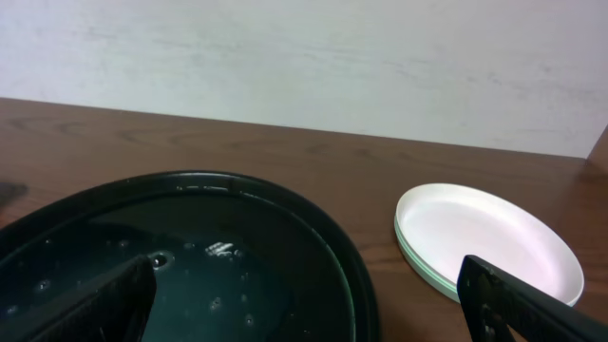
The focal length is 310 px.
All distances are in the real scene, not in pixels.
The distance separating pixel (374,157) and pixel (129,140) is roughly 16 inches.
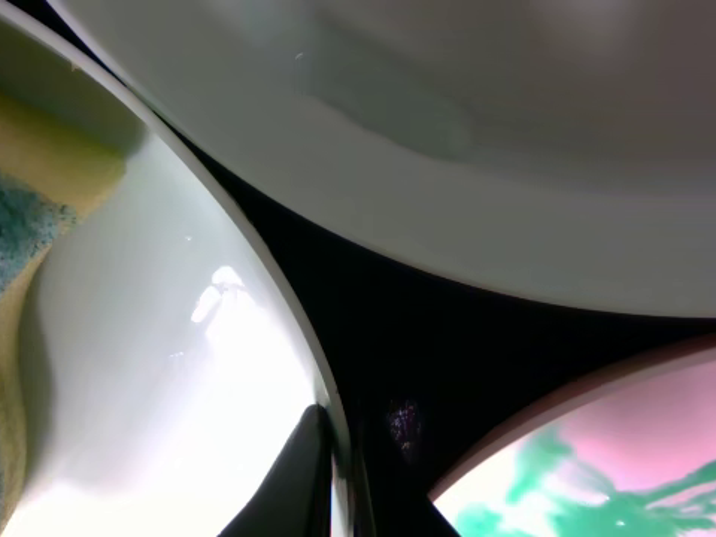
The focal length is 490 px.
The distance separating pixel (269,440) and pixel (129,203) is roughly 2 inches.
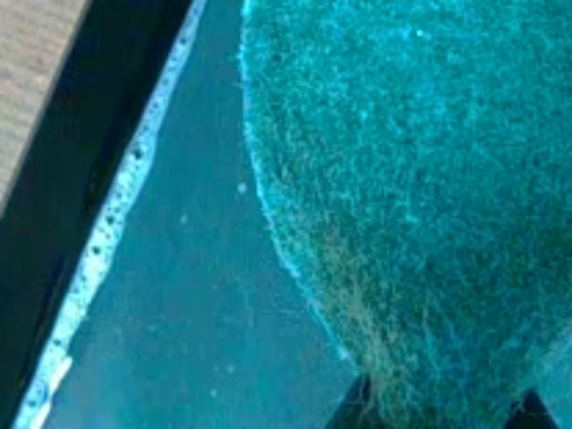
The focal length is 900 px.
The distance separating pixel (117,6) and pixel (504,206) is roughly 6 inches.
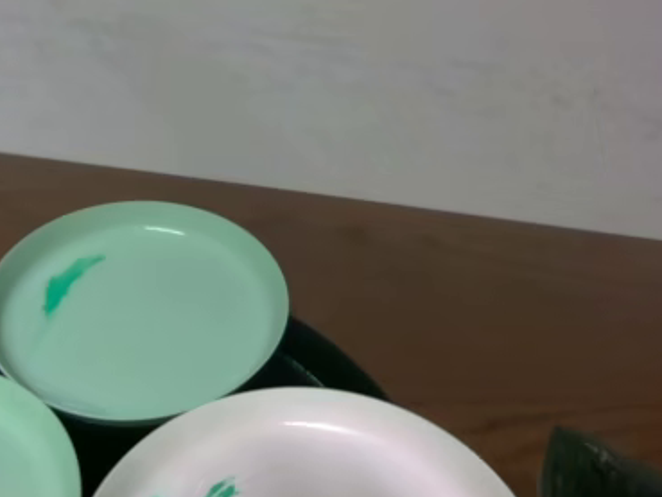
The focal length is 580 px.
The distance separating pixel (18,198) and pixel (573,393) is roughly 18 inches.
